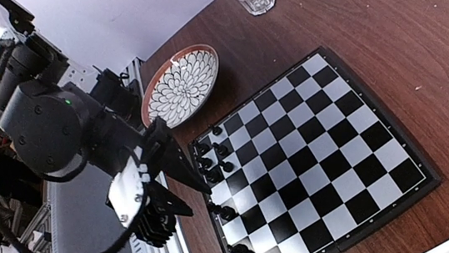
Planning a pinch grasp on the board: how wide is it? I need it in inches. Leave out the unit.
11.1
Let me know the depth of the board. I need it in inches. Leave out the unit.
13.5
